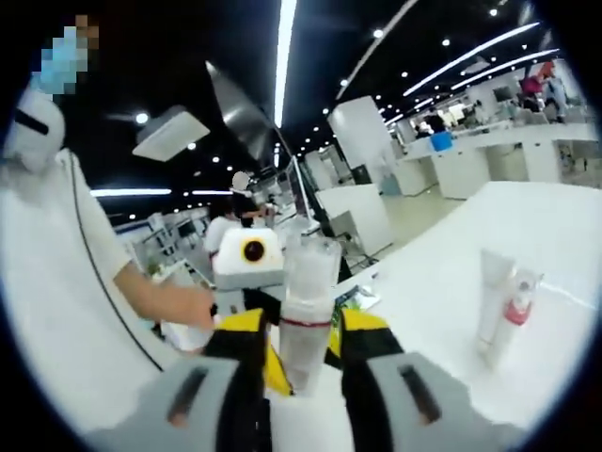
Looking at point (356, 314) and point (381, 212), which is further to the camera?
point (381, 212)

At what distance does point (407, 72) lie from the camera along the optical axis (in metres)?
3.15

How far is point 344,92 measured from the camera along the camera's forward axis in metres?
3.73

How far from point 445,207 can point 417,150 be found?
3.962 ft

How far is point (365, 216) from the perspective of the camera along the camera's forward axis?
6.776ft

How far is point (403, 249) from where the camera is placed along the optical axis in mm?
612

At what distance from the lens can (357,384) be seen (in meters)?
0.05

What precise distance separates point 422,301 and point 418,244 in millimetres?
276

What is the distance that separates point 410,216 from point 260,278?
290.4 cm

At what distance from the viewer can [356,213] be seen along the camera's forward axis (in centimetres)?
205.1

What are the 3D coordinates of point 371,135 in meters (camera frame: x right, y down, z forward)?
(1.595, -2.069, 4.057)

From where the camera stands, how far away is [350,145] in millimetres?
4354

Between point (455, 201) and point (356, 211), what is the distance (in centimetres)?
166.7

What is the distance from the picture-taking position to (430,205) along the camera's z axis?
2.58 meters

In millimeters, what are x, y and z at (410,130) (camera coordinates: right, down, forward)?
(2925, -2537, 4318)

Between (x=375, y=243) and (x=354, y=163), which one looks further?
(x=354, y=163)

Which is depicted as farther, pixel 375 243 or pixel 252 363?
pixel 375 243
